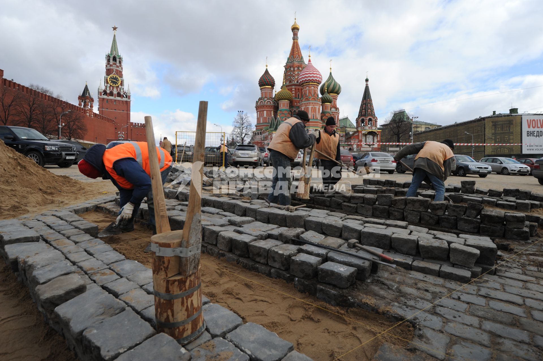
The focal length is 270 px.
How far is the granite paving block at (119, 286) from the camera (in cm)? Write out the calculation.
Endpoints: (103, 286), (139, 287)
Physical size ≈ 28.0 cm
Apparent size = √((139 − 103)² + (287 − 286)²) = 36 px
Distance from the camera = focal length × physical size ÷ apparent size = 270 × 28.0 ÷ 36 = 210.0 cm
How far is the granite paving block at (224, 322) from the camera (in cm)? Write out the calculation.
Endpoints: (204, 320), (242, 320)
Physical size ≈ 23.9 cm
Apparent size = 242 − 204 = 38 px
Distance from the camera = focal length × physical size ÷ apparent size = 270 × 23.9 ÷ 38 = 169.8 cm
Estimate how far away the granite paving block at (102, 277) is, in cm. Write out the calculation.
Endpoints: (88, 275), (119, 277)
Physical size ≈ 26.3 cm
Apparent size = √((119 − 88)² + (277 − 275)²) = 31 px
Distance from the camera = focal length × physical size ÷ apparent size = 270 × 26.3 ÷ 31 = 229.1 cm
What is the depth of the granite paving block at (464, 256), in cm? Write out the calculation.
Endpoints: (449, 246), (479, 255)
Physical size ≈ 31.5 cm
Apparent size = √((479 − 449)² + (255 − 246)²) = 31 px
Distance from the camera = focal length × physical size ÷ apparent size = 270 × 31.5 ÷ 31 = 274.4 cm
